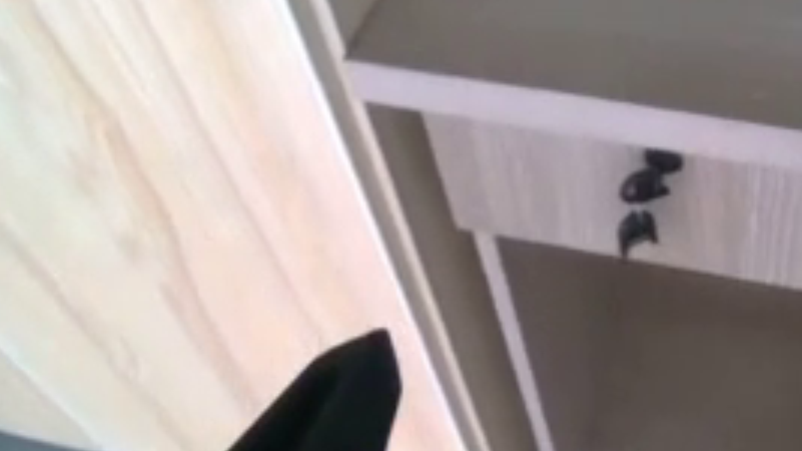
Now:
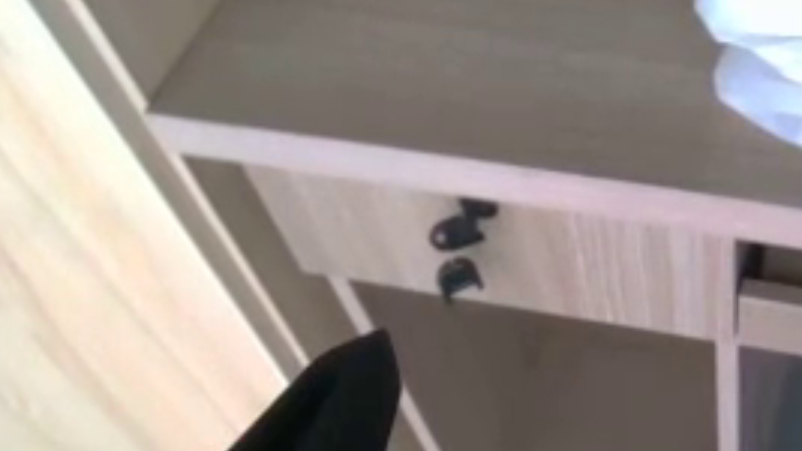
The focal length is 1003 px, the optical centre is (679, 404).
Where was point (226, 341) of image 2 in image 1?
[369, 294]
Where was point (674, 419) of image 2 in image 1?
[755, 396]
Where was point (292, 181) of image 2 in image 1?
[473, 132]
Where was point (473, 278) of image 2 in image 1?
[649, 233]
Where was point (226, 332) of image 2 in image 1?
[371, 287]
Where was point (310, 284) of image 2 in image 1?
[457, 240]
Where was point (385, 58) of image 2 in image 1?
[576, 13]
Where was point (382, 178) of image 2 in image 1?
[578, 129]
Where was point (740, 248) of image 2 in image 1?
out of view
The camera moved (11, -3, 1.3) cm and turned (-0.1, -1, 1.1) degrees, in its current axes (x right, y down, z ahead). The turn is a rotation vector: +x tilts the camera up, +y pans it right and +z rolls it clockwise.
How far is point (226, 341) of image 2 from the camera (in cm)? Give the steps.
Match in image 1: (369, 294)
Lens distortion: small
With the camera's turn undone = (369, 294) rotated by (0.1, 1, -1.1) degrees = (386, 299)
Disparity in x = 386 - 226 = 160 px
Pixels from centre = 386 - 679 = -293 px
Depth = (focal length * move right - pixels from centre * move ahead) / disparity = (1003 * 11 - (-293) * 1.3) / 160 = (11033 - (-380.9)) / 160 = 11413.9 / 160 = 71.3 cm
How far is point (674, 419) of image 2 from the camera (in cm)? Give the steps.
Match in image 1: (755, 396)
Lens distortion: small
With the camera's turn undone = (755, 396) rotated by (0.1, 1, -1.1) degrees = (772, 393)
Disparity in x = 772 - 674 = 98 px
Pixels from centre = 772 - 679 = 93 px
Depth = (focal length * move right - pixels from centre * move ahead) / disparity = (1003 * 11 - 93 * 1.3) / 98 = (11033 - 120.9) / 98 = 10912.1 / 98 = 111.3 cm
